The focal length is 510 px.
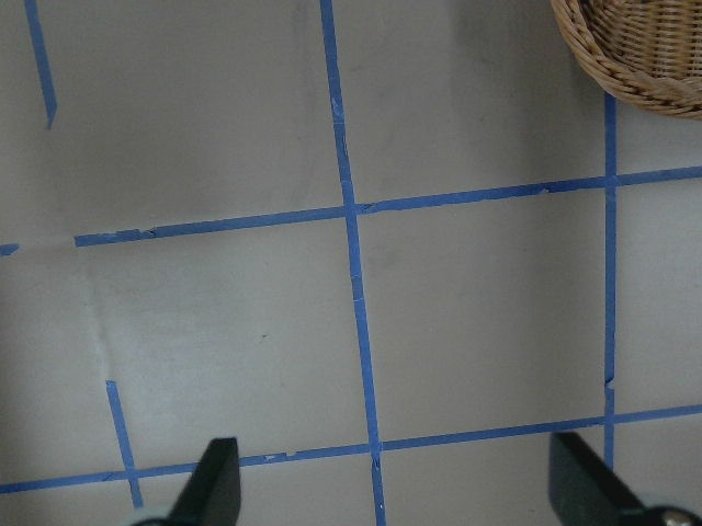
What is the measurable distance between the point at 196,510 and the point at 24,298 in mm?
448

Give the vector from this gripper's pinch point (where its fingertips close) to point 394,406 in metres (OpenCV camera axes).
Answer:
(0.028, 0.082, 0.340)

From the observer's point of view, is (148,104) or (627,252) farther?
(627,252)

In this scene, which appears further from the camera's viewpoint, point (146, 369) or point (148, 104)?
point (146, 369)

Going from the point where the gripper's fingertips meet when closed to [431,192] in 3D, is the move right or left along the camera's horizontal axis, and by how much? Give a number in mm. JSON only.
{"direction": "right", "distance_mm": 58}

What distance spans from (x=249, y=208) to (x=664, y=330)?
40.9 centimetres

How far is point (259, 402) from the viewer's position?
1.628ft

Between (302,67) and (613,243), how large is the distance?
322mm

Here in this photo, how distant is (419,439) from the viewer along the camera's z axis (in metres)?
0.51

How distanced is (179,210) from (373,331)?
20.8 cm

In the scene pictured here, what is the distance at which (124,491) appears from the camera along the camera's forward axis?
514 mm

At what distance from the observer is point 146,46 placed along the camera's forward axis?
424 millimetres

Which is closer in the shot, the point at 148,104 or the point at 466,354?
the point at 148,104

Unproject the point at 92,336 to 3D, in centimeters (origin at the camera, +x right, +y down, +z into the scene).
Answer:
(-24.4, 6.9, 47.8)

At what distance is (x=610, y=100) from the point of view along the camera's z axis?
1.449ft

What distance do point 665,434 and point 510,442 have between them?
159mm

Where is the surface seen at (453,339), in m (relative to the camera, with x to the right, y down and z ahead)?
(0.096, 0.073, 0.487)

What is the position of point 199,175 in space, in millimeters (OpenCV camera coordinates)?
(-135, -77, 447)

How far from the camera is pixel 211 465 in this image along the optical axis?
0.13 metres

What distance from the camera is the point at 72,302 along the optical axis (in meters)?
0.47

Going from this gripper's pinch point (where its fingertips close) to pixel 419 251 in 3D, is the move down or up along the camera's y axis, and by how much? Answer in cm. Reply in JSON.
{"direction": "up", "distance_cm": 6.8}

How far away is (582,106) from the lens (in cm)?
44.3

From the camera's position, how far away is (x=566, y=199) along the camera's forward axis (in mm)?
460

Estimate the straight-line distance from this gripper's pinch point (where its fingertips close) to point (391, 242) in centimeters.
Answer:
31.5

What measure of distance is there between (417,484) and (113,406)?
0.31 m
